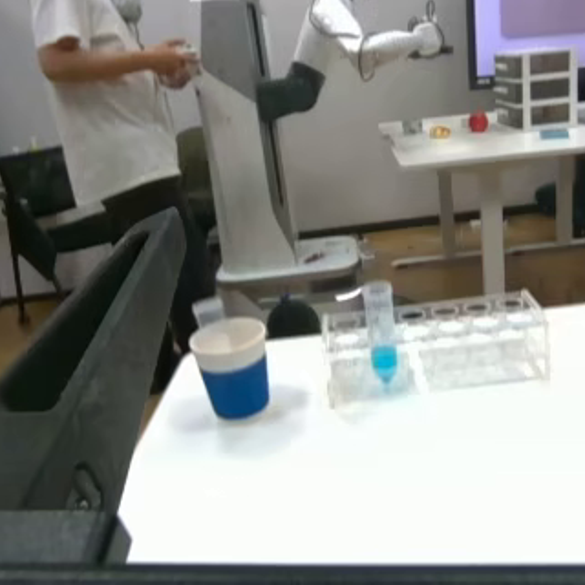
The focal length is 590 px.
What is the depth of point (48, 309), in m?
3.047
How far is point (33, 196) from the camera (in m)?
2.684
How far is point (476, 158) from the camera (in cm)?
182.5
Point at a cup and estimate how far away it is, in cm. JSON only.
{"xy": [225, 344], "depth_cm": 61.9}
